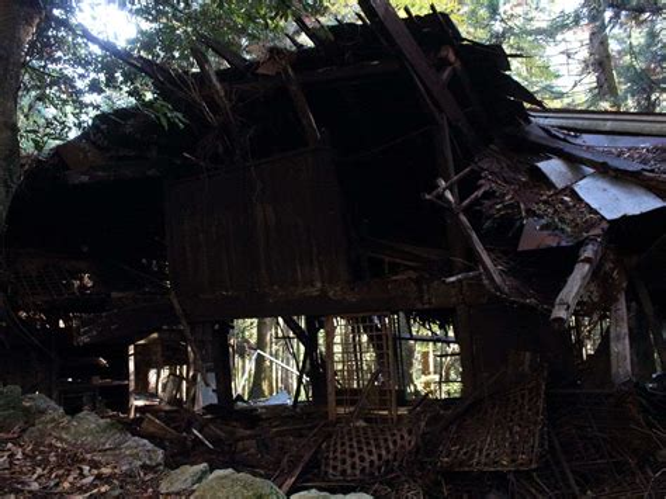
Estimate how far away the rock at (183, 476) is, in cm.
492.0
